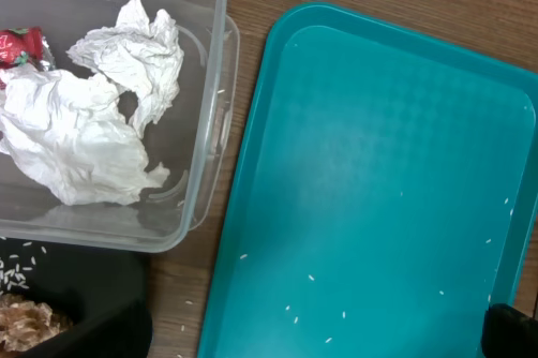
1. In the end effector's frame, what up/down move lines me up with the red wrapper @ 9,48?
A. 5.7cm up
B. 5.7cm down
A.
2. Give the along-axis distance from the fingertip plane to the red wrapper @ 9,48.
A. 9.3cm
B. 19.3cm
B.
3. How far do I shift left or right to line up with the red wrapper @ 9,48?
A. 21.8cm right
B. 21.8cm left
B.
